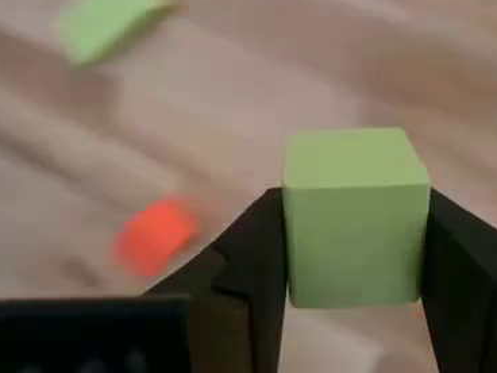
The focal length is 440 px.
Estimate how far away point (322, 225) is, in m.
0.088
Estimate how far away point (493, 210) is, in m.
0.205
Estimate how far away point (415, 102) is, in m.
0.203
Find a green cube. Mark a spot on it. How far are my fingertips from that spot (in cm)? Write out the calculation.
Where the fingertips would meet: at (348, 205), depth ≈ 10.9 cm
Green cube: at (357, 212), depth ≈ 8.6 cm
Forward = object depth - fingertip depth = 8.6 - 10.9 = -2.3 cm
Right of the fingertips ≈ 0.0 cm
Down from the fingertips ≈ -0.2 cm
Straight-line distance = √(forward² + right² + down²) = √((-2.3)² + 0.0² + (-0.2)²) = 2.3 cm
